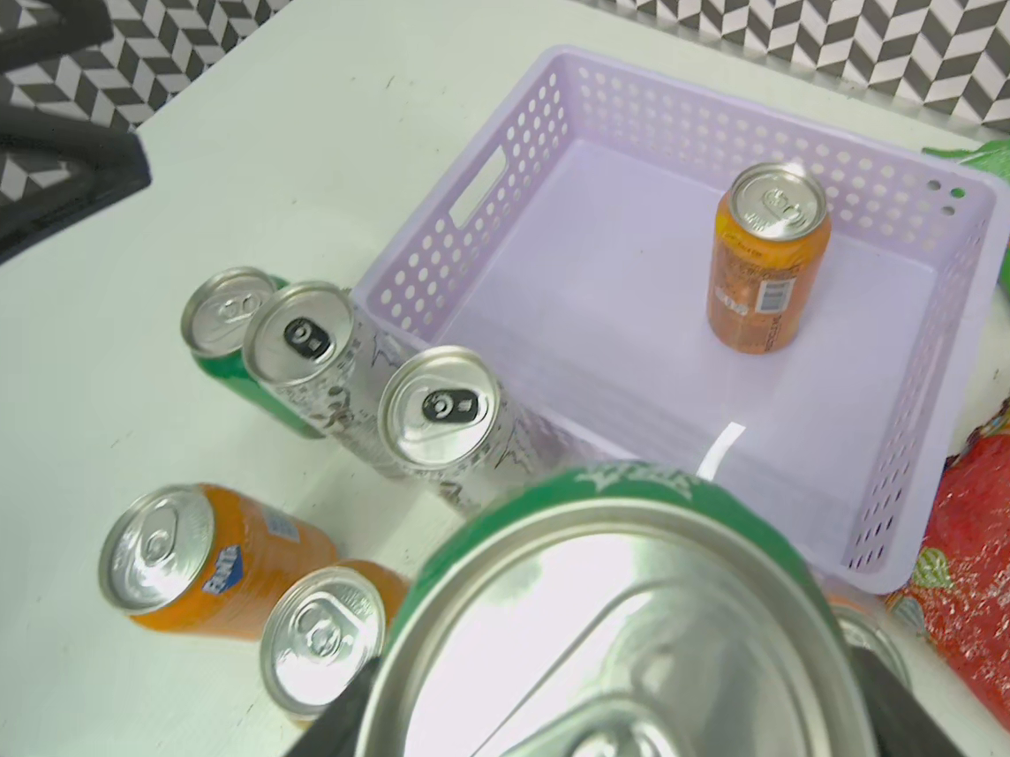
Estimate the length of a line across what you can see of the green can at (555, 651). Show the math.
Real size ≈ 5.4 cm
Opposite edges: (386, 651), (847, 651)
Size in the image = 847 − 386 = 461 px
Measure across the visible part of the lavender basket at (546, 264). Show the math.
Real size ≈ 34.0 cm
Opposite edges: (409, 219), (962, 393)
Size in the image = √((962 − 409)² + (393 − 219)²) = 580 px
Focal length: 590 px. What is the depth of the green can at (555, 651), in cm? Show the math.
Distance from the camera = focal length × real size ÷ size in the image = 590 × 5.4 ÷ 461 = 6.9 cm
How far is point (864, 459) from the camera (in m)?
0.374
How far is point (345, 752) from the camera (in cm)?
6.9
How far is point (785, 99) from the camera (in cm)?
51.0
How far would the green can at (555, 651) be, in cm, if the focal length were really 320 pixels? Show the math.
Distance from the camera = focal length × real size ÷ size in the image = 320 × 5.4 ÷ 461 = 3.7 cm
